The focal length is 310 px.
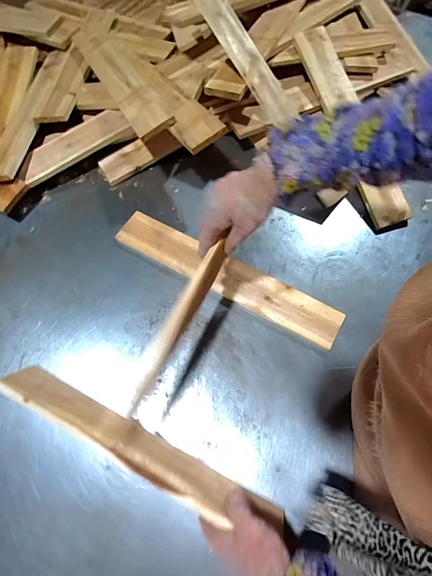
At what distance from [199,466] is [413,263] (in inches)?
22.23

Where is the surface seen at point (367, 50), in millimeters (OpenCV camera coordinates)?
(362, -571, 739)

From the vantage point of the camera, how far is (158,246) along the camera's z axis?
25.28 inches

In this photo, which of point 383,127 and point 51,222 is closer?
point 383,127

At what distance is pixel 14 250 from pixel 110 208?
0.716ft

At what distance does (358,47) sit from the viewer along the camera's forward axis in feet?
2.42

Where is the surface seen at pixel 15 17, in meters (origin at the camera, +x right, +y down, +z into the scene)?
(-0.563, -0.762, 0.867)

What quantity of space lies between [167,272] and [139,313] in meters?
0.11

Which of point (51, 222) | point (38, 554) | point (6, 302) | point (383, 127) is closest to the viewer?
point (383, 127)

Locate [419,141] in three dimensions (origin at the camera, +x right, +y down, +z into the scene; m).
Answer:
(0.213, -0.153, 0.323)

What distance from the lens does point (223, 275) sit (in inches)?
24.12

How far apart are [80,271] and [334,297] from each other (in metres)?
0.52

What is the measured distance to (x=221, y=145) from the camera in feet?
2.49

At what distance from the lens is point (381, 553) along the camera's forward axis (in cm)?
24.6

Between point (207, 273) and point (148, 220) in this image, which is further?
point (148, 220)

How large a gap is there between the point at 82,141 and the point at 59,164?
0.241ft

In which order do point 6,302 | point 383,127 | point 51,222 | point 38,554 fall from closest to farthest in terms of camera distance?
1. point 383,127
2. point 38,554
3. point 6,302
4. point 51,222

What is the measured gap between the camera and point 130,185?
71.4 cm

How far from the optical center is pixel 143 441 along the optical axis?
483 mm

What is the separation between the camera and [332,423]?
528 mm

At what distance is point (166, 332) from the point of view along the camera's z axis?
1.936 feet

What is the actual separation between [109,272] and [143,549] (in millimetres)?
476

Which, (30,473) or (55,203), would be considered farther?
(55,203)
